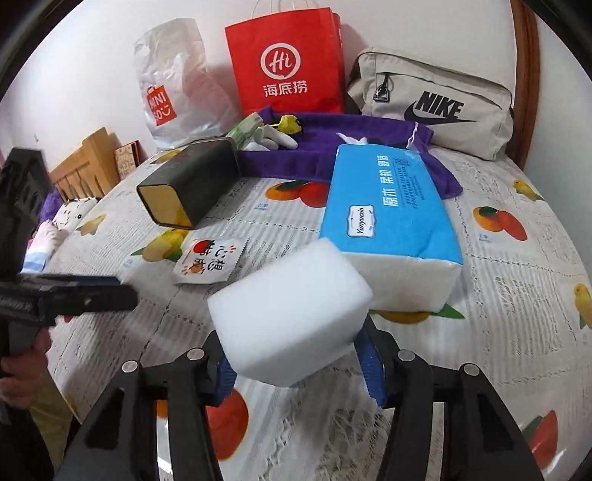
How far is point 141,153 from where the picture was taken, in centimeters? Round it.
75 centimeters
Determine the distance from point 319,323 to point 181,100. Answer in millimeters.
528 millimeters
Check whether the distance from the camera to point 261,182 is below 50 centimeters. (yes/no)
Yes
